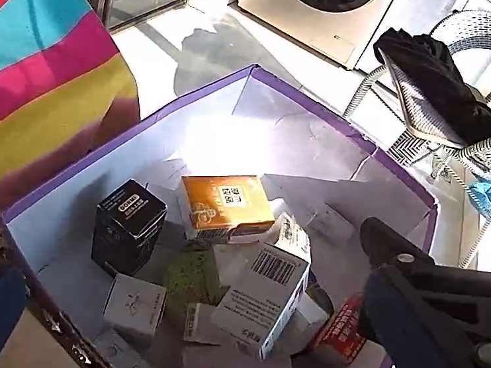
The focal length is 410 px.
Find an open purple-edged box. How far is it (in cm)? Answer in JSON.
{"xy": [355, 159], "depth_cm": 39.9}
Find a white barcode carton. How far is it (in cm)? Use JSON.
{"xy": [265, 290], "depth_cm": 26.4}
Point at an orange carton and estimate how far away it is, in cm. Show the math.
Location: (225, 208)
Edges: (226, 176), (227, 240)
Apparent size = sqrt((227 - 226)^2 + (240 - 176)^2) = 64 px
Real size ≈ 5.5 cm
Depth = focal length * real size / apparent size = 410 * 5.5 / 64 = 35.2 cm
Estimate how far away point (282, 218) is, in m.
0.379
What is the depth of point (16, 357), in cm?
14.2
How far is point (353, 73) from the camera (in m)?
1.681
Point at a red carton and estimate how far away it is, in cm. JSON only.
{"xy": [341, 327], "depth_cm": 28.6}
